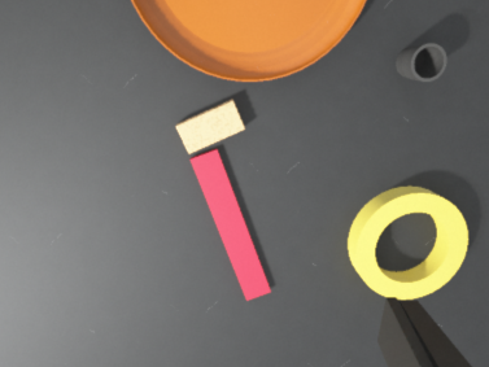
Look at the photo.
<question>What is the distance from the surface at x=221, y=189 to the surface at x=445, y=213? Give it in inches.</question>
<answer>roughly 8.6 in</answer>
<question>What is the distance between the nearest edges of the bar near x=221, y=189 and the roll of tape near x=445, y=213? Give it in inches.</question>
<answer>roughly 3.5 in</answer>
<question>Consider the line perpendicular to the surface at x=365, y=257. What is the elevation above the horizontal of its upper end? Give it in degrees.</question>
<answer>roughly 90°</answer>
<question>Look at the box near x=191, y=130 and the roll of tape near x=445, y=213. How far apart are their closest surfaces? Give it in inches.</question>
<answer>roughly 5.8 in</answer>
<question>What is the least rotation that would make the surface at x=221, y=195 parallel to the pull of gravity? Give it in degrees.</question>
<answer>roughly 90°</answer>
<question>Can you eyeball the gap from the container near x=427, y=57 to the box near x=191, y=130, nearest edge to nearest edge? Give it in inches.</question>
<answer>roughly 5.8 in</answer>
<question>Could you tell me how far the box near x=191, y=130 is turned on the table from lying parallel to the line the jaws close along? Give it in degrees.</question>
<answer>roughly 24°</answer>
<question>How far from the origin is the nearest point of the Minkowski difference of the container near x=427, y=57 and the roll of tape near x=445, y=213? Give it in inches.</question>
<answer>roughly 4.1 in</answer>
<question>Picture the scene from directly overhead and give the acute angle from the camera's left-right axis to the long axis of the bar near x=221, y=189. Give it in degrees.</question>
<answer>roughly 71°</answer>
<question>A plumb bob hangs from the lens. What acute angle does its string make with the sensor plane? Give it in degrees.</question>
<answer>roughly 73°</answer>
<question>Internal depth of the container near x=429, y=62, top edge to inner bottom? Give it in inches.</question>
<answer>roughly 1.2 in</answer>
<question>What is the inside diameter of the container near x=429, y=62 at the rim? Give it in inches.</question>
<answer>roughly 1.0 in</answer>
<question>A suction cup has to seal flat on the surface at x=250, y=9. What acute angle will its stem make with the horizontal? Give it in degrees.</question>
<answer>roughly 90°</answer>
